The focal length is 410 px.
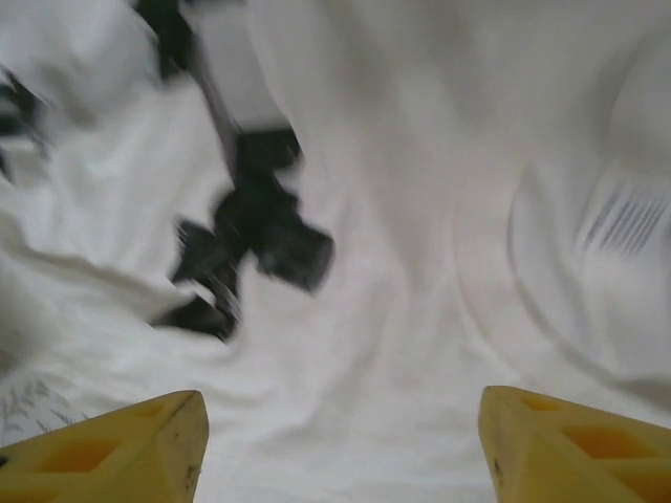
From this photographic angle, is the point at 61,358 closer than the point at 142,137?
No

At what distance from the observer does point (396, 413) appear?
21.9 centimetres

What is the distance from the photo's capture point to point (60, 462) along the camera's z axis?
0.067 metres

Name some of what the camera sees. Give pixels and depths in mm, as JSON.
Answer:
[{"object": "collar label", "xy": [624, 220], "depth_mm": 159}, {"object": "cloth", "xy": [419, 315], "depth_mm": 202}]

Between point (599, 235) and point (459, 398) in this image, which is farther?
point (459, 398)

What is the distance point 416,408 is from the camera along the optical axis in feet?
0.698

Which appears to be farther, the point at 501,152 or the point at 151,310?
the point at 151,310

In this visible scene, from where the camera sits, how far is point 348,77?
0.191 m

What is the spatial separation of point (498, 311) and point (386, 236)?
62 mm

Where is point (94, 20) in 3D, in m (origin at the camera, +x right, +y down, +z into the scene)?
(-0.148, -0.140, 0.245)

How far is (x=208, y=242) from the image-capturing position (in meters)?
0.246

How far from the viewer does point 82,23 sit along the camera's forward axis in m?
0.250

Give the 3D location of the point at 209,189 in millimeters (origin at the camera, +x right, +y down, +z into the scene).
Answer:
(-75, -36, 237)

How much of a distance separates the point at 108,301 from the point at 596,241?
303 millimetres

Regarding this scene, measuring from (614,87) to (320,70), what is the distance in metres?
0.123

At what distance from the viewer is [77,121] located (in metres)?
0.270

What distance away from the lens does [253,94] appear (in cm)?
21.3

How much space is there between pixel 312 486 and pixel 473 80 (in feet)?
0.801
